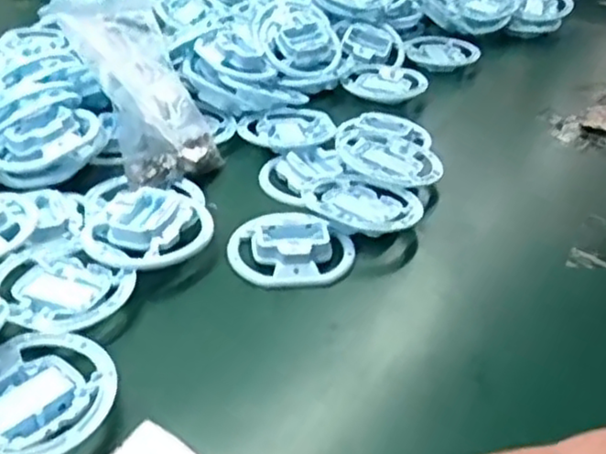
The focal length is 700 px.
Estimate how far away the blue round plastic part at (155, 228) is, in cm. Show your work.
Endpoints: (81, 231), (214, 230)
True size ≈ 10.8 cm
Apparent size = √((214 − 81)² + (231 − 230)²) = 133 px
Distance from the camera = focal length × true size / apparent size = 700 × 10.8 / 133 = 56.8 cm
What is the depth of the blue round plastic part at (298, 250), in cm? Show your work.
Endpoints: (226, 250), (355, 250)
True size ≈ 10.6 cm
Apparent size = 355 − 226 = 129 px
Distance from the camera = focal length × true size / apparent size = 700 × 10.6 / 129 = 57.5 cm
